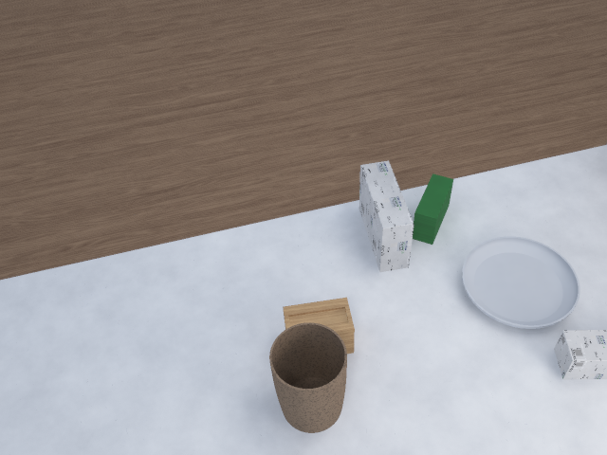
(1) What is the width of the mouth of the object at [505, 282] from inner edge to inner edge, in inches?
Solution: 6.5 inches
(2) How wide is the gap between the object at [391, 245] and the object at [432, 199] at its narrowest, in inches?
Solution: 0.9 inches
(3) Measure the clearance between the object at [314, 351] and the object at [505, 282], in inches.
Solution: 9.4 inches
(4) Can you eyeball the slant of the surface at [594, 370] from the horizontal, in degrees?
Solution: 90 deg
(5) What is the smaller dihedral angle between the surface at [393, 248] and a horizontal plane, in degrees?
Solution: 90 deg
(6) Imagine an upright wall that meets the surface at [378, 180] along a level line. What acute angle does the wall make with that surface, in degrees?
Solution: 90 deg
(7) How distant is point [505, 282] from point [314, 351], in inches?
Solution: 13.2 inches
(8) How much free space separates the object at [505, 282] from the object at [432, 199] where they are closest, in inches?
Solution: 2.4 inches
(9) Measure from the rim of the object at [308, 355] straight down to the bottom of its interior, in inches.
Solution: 4.9 inches
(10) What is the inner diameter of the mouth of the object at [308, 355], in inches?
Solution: 3.5 inches
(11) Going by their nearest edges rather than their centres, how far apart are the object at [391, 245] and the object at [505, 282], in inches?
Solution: 3.2 inches
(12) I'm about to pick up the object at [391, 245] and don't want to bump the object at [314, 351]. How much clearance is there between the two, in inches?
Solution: 7.9 inches
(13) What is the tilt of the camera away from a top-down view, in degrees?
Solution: 42 deg
